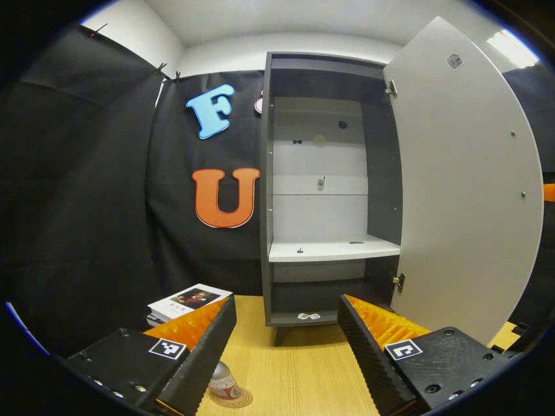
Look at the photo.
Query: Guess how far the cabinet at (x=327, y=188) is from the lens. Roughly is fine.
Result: 69 cm
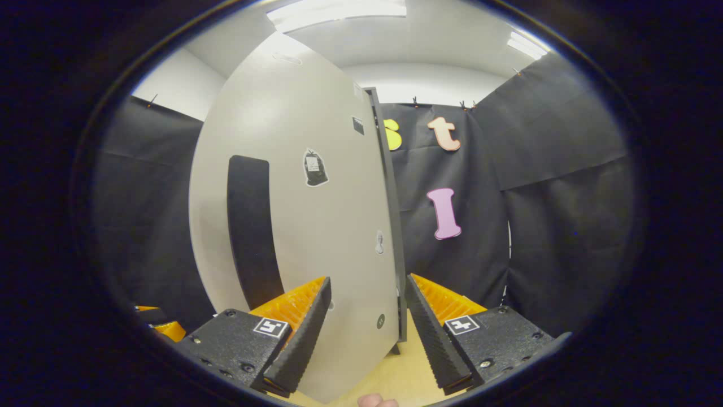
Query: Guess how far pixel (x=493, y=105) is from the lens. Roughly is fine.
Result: 76 cm
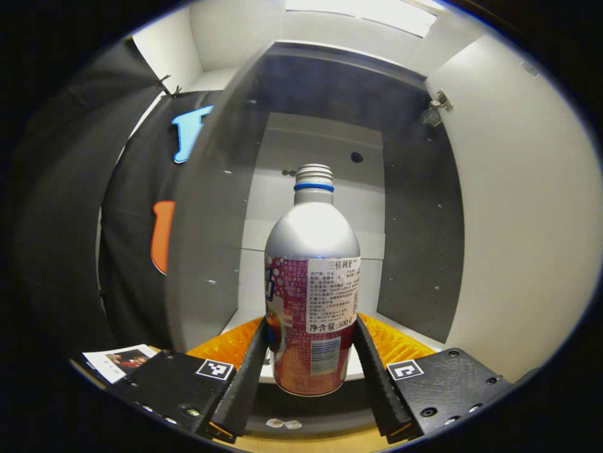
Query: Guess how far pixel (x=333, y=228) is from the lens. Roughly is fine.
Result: 11 cm
